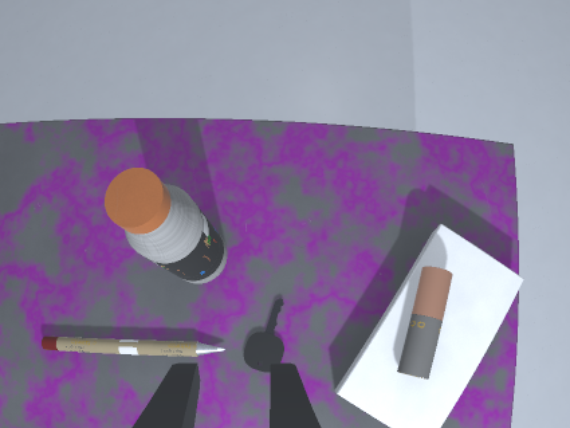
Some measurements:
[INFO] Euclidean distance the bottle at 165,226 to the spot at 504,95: 49.0 inches
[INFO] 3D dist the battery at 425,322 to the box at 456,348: 1.5 inches
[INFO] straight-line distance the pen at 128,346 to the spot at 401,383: 7.6 inches
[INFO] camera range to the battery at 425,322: 11.0 inches
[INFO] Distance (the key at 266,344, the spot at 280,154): 5.7 inches
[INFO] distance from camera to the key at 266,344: 12.8 inches
